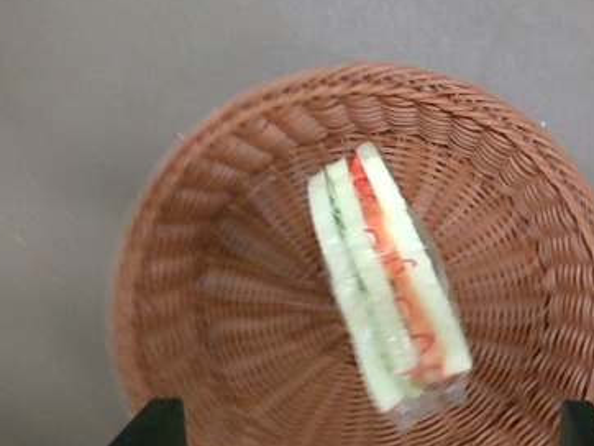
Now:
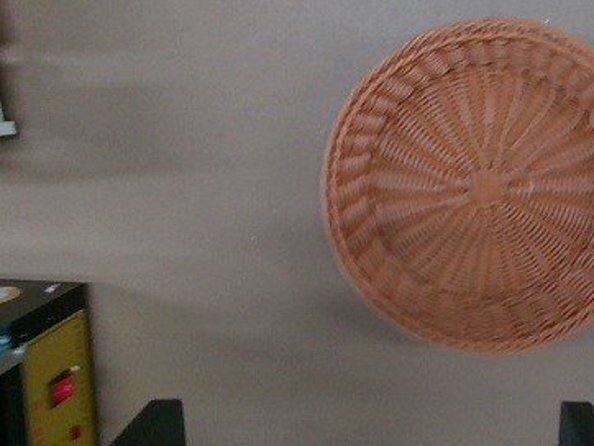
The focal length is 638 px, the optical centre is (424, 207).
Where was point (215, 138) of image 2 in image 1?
[23, 78]
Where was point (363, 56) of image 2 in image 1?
[281, 59]
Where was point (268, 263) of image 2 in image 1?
[25, 281]
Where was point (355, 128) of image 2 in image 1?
[216, 153]
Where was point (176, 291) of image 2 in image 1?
out of view
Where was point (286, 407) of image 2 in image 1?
out of view
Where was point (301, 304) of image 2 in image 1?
[48, 357]
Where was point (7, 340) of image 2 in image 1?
out of view
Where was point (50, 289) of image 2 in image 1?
out of view
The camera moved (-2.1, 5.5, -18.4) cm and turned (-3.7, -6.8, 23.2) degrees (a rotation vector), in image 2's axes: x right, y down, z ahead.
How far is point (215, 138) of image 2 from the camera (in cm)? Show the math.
Same point in image 1: (23, 78)
Lens distortion: small
Without the rotation = (23, 78) rotated by (3.7, 6.8, -23.2) degrees = (93, 191)
Parallax in x = 93 - 215 = -122 px
Pixels from centre = 93 - 424 = -331 px
Depth = (focal length * move right - pixels from centre * move ahead) / parallax = (638 * (-2.1) - (-331) * (-18.4)) / (-122) = (-1339.8 - 6090.4) / (-122) = -7430.2 / (-122) = 60.9 cm
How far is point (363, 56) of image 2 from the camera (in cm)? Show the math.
Same point in image 1: (281, 59)
Lens distortion: small
Without the rotation = (281, 59) rotated by (3.7, 6.8, -23.2) degrees = (301, 73)
Parallax in x = 301 - 363 = -62 px
Pixels from centre = 301 - 424 = -123 px
Depth = (focal length * move right - pixels from centre * move ahead) / parallax = (638 * (-2.1) - (-123) * (-18.4)) / (-62) = (-1339.8 - 2263.2) / (-62) = -3603 / (-62) = 58.1 cm
